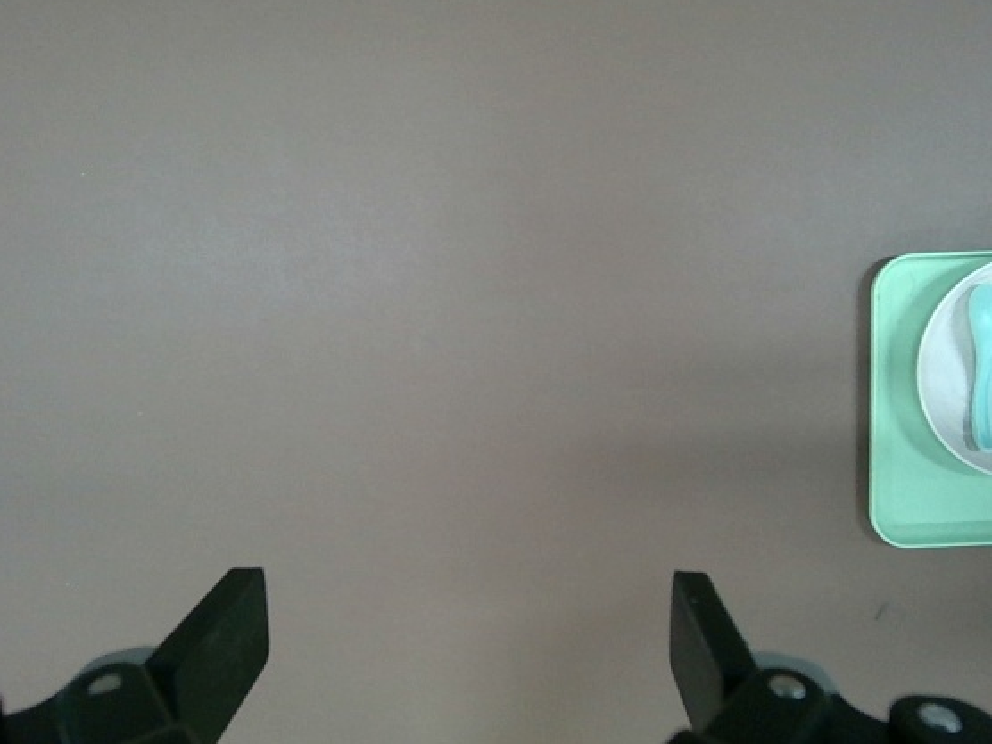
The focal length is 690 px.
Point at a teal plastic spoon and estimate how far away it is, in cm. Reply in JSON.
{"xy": [989, 304], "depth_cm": 58.8}
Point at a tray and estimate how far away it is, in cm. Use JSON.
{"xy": [928, 500], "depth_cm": 61.7}
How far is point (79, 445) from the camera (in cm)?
62.0
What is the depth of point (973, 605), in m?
0.63
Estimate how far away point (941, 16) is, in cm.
58.4
